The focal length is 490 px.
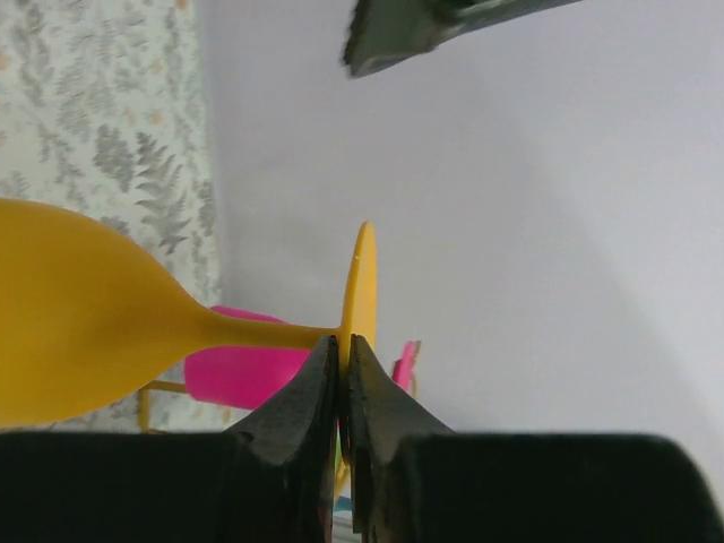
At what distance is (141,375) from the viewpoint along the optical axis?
0.156 metres

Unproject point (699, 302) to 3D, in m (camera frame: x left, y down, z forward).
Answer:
(-0.412, 0.038, 0.608)

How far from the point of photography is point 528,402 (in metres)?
0.706

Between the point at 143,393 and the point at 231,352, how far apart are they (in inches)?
11.32

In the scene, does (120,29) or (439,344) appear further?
(439,344)

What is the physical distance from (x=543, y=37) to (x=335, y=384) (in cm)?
57.9

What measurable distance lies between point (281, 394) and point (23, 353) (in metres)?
0.091

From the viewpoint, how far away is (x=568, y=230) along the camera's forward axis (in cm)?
62.0

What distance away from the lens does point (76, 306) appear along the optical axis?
0.452ft

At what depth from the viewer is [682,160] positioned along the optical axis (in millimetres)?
564

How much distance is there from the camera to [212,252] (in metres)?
0.717

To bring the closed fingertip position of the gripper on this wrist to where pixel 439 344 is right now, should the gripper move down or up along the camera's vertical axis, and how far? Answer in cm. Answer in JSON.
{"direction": "down", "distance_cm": 8.6}

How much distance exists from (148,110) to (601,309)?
61.0 cm

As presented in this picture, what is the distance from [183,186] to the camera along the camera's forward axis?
2.094 ft

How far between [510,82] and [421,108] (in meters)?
0.108

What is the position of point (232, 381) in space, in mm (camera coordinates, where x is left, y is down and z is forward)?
(99, 84, 366)

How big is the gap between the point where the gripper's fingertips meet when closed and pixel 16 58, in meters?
0.428

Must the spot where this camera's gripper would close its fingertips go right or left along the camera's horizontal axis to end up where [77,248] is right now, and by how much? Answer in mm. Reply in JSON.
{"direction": "left", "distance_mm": 80}

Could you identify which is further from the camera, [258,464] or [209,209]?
[209,209]

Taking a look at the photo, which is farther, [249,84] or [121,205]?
[249,84]

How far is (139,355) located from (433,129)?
0.538 m

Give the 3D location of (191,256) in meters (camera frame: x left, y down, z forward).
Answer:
(0.236, -0.021, 0.667)

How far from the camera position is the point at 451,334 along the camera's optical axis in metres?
0.703

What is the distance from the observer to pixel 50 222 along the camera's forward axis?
14.6 cm

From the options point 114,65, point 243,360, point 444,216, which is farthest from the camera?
point 444,216

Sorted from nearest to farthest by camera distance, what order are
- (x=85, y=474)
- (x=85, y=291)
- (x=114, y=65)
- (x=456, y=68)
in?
1. (x=85, y=474)
2. (x=85, y=291)
3. (x=114, y=65)
4. (x=456, y=68)

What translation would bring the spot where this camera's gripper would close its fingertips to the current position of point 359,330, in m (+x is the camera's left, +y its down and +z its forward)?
(-0.005, -0.002, 0.004)
